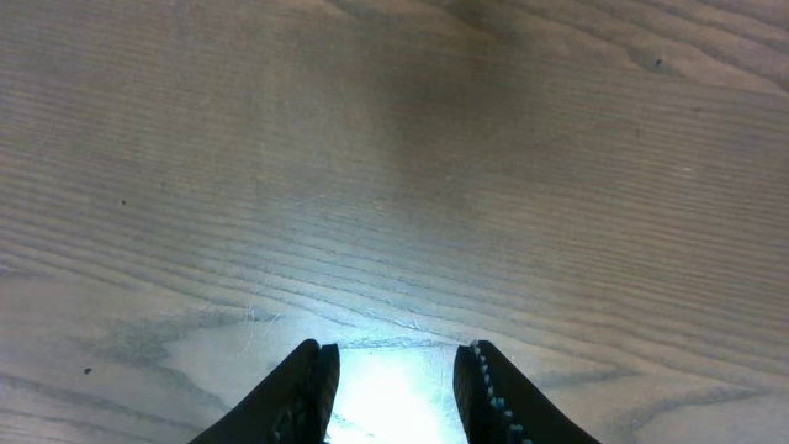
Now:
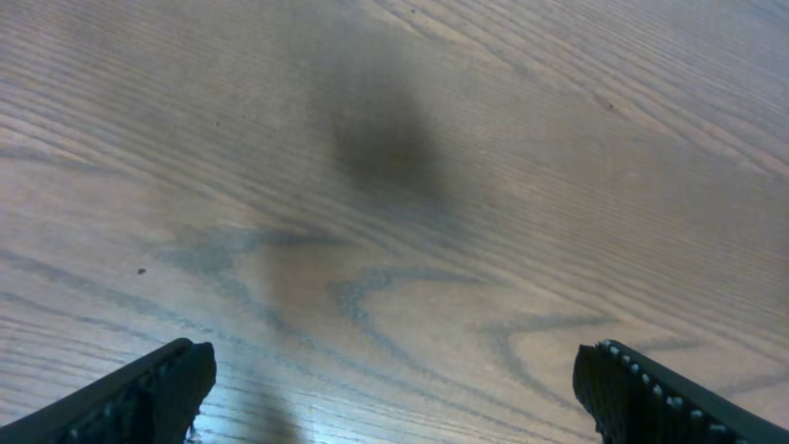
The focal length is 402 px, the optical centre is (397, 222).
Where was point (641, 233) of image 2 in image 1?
[688, 255]
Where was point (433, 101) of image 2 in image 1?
[375, 117]
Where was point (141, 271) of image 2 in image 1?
[87, 371]
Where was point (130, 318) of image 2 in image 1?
[88, 414]
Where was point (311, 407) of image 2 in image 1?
out of view
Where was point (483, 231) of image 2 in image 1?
[451, 283]
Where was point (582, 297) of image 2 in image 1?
[588, 350]
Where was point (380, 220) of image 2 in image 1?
[319, 287]
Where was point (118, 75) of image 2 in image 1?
[10, 165]
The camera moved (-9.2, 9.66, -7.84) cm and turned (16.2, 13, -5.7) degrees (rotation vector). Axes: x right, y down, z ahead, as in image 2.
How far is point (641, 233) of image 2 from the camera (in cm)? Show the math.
Match in image 1: (688, 255)
Lens distortion: small
Corrected for the turn = (688, 255) rotated by (-16.2, -13, 5.7) degrees = (572, 387)
Shift in y = 387 - 233 = 154 px
Pixels from centre = 387 - 222 = 165 px
Depth = (focal length * move down - pixels from centre * move ahead) / shift = (402 * 9.66 - 165 * (-7.84)) / 154 = (3883.32 - (-1293.6)) / 154 = 5176.92 / 154 = 33.6 cm
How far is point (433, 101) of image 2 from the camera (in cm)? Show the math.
Match in image 1: (375, 117)
Lens distortion: small
Corrected for the turn = (375, 117) rotated by (-16.2, -13, 5.7) degrees = (288, 225)
Shift in x = 288 - 433 = -145 px
Pixels from centre = 288 - 397 = -109 px
Depth = (focal length * move right - pixels from centre * move ahead) / shift = (402 * (-9.2) - (-109) * (-7.84)) / (-145) = (-3698.4 - 854.56) / (-145) = -4552.96 / (-145) = 31.4 cm
